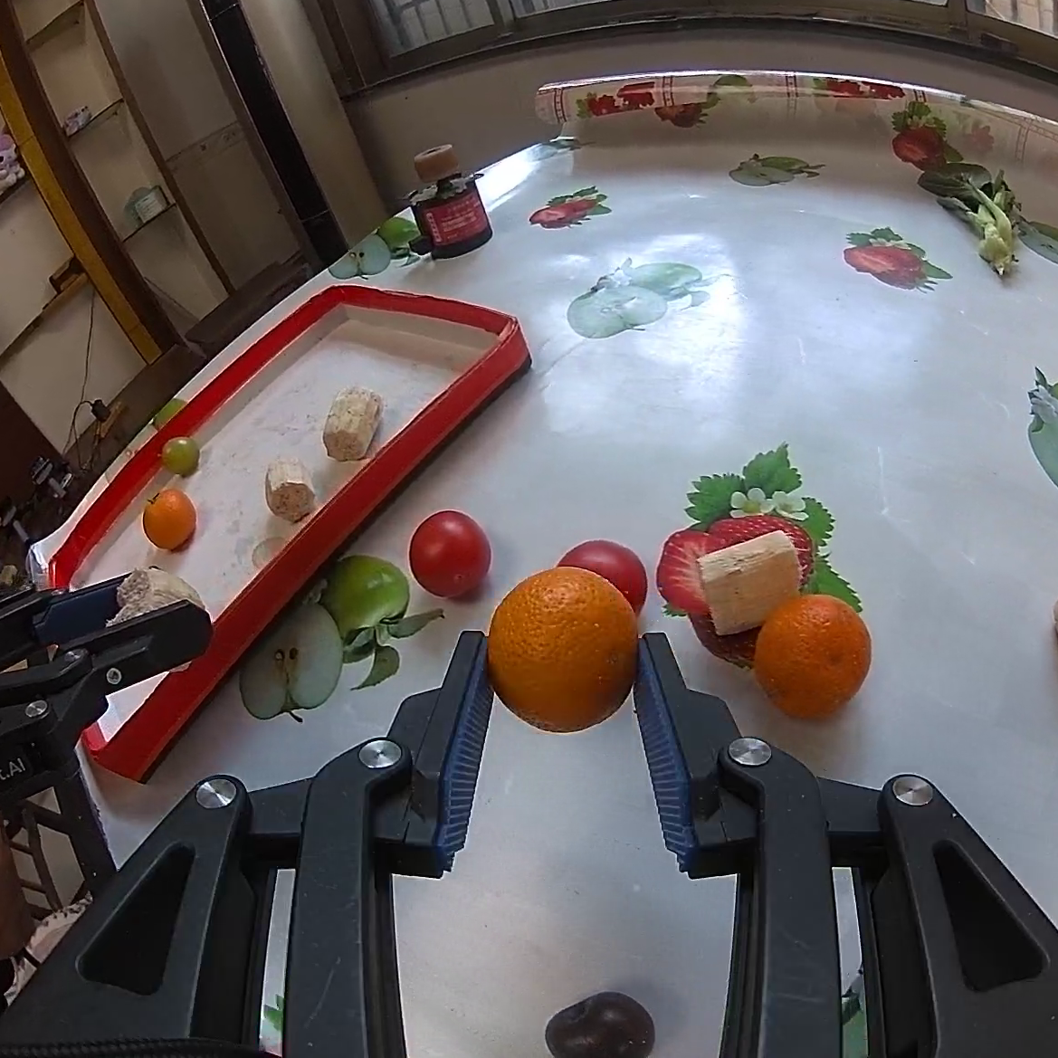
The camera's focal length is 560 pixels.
Is the round orange at pixel x=564, y=647 too wide for the robot's fingers, which open to 6 centimetres? Yes or no?
Answer:
no
With the pale cut block at pixel x=750, y=581 as reference, answer right or left: where is the round orange at pixel x=564, y=647 in the image?
Answer:
left
The pale cut block at pixel x=750, y=581 stays where it is. Does the red label need to be moved left or right to reach it?
Answer:
right
Is the round orange at pixel x=564, y=647 farther from the camera than the leafy green vegetable? Answer farther if so, closer if not.
Answer:
closer
To bring the leafy green vegetable to the round orange at pixel x=564, y=647, is the motion to the right or to the left in the image?
Answer:
left
